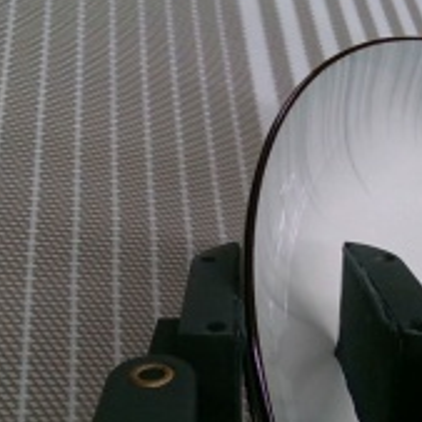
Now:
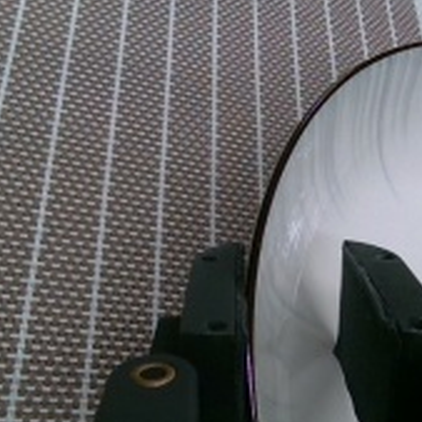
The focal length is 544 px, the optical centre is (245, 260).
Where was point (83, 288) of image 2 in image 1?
out of view
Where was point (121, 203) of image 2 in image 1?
[11, 126]
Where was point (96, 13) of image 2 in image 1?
out of view
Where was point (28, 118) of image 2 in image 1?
out of view
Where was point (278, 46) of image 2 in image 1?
[130, 30]
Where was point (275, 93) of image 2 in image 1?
[127, 61]
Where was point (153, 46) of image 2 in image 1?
[34, 28]
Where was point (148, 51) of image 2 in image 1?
[31, 31]
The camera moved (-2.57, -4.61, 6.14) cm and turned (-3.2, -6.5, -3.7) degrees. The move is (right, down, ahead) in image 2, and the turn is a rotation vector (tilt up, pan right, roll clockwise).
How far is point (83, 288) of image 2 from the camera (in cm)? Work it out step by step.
In image 1: out of view, so can't triangulate
Depth ≈ 11.3 cm
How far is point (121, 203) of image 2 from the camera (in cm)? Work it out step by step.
In image 1: (11, 126)
Lens distortion: small
With the camera's turn undone = (11, 126) rotated by (3.2, 6.5, 3.7) degrees = (88, 87)
Parallax in y = 87 − 203 = -116 px
Pixels from centre = 87 − 260 = -173 px
Depth = (focal length × move down − pixels from centre × move ahead) ÷ parallax = (544 × (-4.61) − (-173) × 6.14) ÷ (-116) = (-2507.84 − (-1062.22)) ÷ (-116) = -1445.62 ÷ (-116) = 12.5 cm
